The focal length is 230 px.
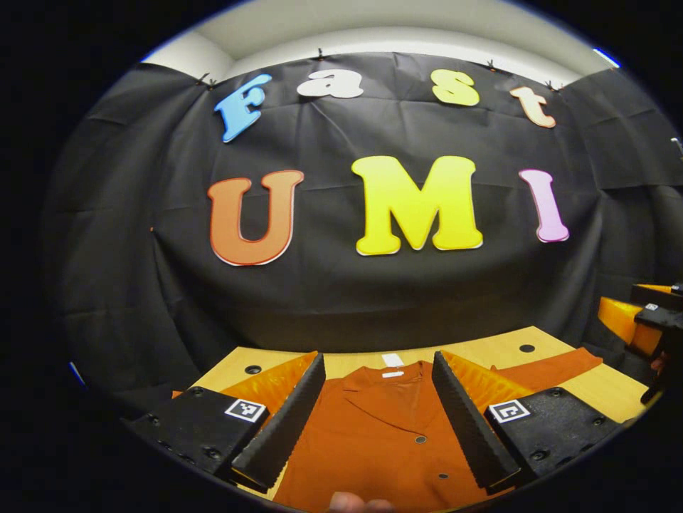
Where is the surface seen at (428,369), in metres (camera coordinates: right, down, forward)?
(0.206, 0.326, 0.477)

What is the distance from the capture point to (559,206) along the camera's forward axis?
0.483 m

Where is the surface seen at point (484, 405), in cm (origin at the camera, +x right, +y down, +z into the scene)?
(5.6, 7.4, 6.3)

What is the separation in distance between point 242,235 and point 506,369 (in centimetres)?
82.7

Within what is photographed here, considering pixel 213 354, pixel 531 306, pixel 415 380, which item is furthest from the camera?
pixel 213 354

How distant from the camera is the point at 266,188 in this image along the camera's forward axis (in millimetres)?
611

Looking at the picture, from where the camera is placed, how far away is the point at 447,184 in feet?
1.797

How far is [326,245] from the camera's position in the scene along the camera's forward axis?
1.934ft

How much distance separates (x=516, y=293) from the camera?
1.761 feet

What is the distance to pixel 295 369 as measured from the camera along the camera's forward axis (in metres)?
0.117

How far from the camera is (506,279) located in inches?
20.95

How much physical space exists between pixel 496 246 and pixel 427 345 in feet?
1.288

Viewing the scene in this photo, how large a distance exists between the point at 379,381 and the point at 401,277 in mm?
303

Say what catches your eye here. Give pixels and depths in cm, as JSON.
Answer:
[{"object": "small white neck label", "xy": [393, 360], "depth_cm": 56.6}, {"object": "wooden table", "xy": [500, 350], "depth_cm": 48.6}]

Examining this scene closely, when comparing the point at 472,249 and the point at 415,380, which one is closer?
the point at 415,380

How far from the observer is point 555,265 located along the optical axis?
508 mm

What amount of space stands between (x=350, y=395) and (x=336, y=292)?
29.5cm
